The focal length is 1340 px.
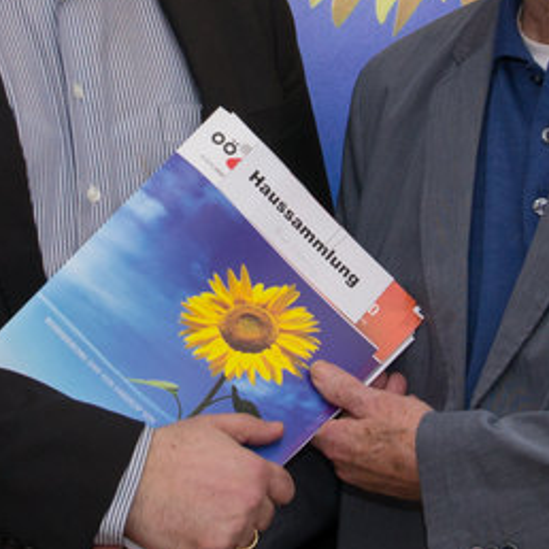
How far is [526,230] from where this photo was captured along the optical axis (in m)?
1.85

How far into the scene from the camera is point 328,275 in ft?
6.07

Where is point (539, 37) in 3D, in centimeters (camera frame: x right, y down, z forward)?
(39, -35, 195)

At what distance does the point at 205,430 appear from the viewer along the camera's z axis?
1.77 meters

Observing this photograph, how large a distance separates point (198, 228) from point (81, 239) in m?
0.20

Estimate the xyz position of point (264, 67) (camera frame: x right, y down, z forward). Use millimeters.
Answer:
(-15, -331, 2126)

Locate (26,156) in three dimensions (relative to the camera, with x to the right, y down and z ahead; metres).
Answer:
(-0.35, -0.16, 1.87)

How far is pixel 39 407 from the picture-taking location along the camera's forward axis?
5.54ft

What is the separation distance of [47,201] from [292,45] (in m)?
0.59

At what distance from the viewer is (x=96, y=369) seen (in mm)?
1778

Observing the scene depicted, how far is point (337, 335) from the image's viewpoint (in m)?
1.86

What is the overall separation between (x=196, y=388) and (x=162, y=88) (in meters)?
0.47

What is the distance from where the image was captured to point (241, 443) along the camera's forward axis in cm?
183

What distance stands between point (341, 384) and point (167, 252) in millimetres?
298

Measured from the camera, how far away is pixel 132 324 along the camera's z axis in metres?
1.78

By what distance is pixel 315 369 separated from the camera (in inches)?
72.8

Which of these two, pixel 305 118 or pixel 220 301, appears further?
pixel 305 118

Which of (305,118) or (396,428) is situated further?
(305,118)

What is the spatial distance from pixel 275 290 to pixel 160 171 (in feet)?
0.75

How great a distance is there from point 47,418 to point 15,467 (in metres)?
0.07
